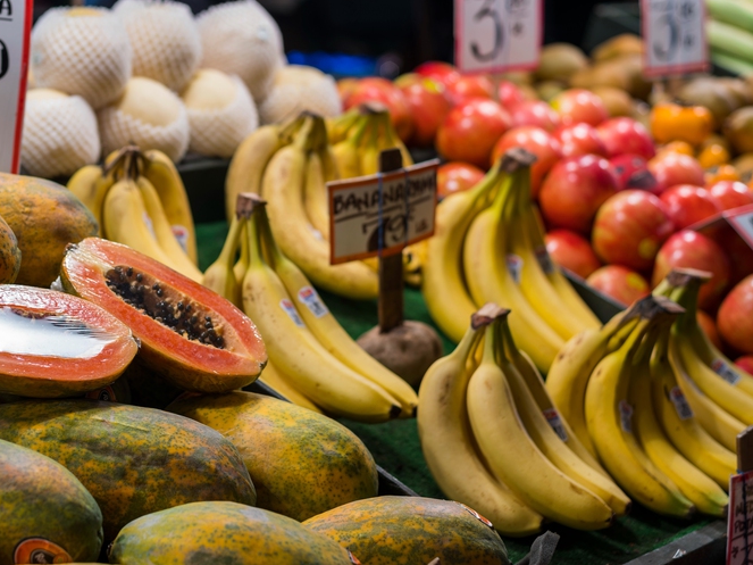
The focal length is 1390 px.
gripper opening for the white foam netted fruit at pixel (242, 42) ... 0.1 m
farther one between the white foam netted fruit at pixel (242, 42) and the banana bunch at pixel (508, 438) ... The white foam netted fruit
